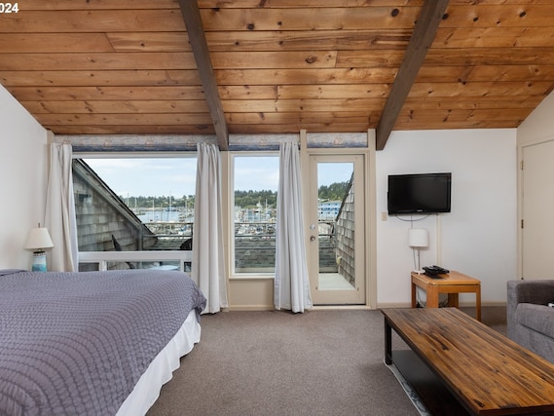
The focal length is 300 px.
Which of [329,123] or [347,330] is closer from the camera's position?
[347,330]

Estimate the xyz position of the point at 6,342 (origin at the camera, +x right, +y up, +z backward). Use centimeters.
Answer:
(-109, -54, -124)

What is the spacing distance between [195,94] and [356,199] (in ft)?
7.20

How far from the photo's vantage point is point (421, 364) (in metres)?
2.13

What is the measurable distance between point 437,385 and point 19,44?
4276 millimetres

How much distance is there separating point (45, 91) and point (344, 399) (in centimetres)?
391

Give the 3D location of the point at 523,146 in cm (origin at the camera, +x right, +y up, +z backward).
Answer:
(288, 72, -339)

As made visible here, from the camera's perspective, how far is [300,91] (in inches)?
121

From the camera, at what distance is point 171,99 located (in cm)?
320

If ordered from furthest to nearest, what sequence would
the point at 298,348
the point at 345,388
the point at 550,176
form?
the point at 550,176 > the point at 298,348 > the point at 345,388

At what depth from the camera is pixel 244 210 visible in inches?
149

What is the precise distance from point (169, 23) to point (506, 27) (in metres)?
2.82

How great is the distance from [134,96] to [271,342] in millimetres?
2817

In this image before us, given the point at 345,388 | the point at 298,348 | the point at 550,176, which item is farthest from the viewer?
the point at 550,176

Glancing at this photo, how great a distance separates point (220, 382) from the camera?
2117mm

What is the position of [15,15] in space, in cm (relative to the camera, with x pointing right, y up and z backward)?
(-214, 158, -251)

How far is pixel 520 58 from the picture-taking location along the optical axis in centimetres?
271

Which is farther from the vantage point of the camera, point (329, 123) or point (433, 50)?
point (329, 123)

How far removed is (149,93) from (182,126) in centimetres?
52

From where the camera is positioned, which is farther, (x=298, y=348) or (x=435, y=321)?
(x=298, y=348)

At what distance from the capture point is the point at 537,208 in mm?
3219

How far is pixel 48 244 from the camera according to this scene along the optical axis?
323 centimetres

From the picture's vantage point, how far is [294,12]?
240cm
